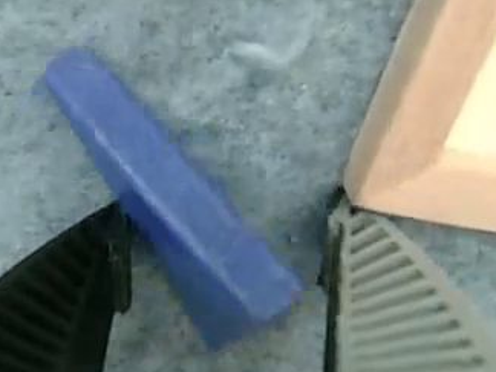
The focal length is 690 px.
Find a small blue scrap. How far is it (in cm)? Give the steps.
Location: (231, 283)
Edges: (92, 54), (261, 326)
Size in pixels = √((261 − 92)² + (326 − 54)²) = 320 px
Actual size ≈ 5.1 cm
Depth = focal length × actual size / size in pixels = 690 × 5.1 / 320 = 11.0 cm
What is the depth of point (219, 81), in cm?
10.6
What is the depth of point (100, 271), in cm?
11.0
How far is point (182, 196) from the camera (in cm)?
10.8
